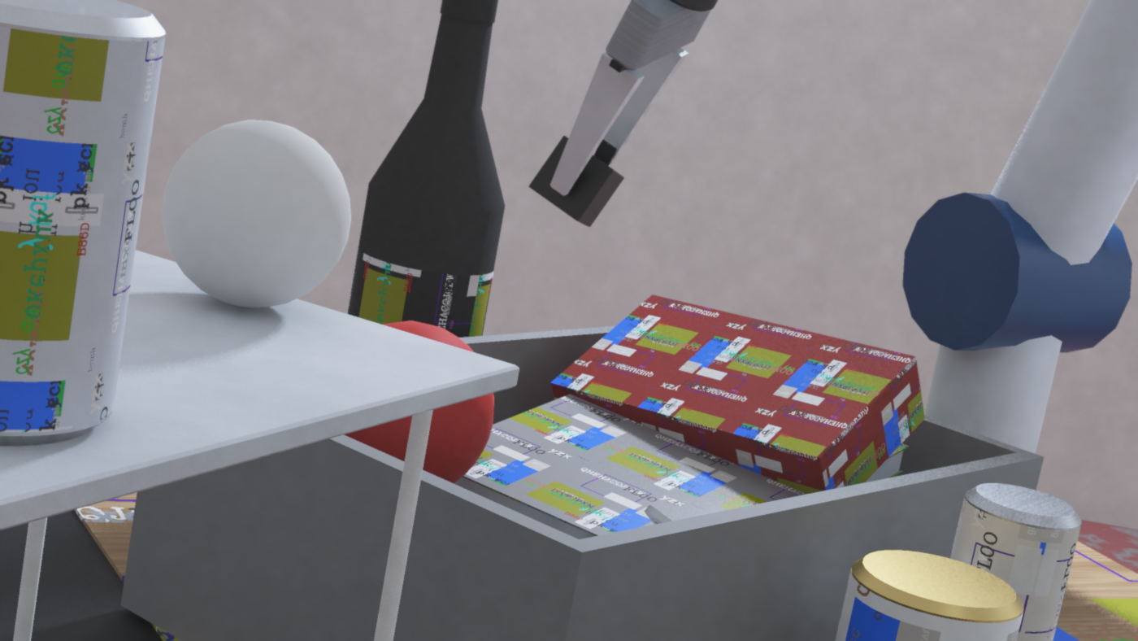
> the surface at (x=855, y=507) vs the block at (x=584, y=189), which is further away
the block at (x=584, y=189)
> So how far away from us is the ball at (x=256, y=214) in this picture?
roughly 678 millimetres
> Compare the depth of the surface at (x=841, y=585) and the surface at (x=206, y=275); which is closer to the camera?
the surface at (x=206, y=275)
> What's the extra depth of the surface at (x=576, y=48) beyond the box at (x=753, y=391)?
roughly 2716 millimetres
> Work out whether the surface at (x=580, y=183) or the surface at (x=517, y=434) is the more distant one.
the surface at (x=580, y=183)
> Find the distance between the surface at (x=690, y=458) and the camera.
roughly 1032 millimetres
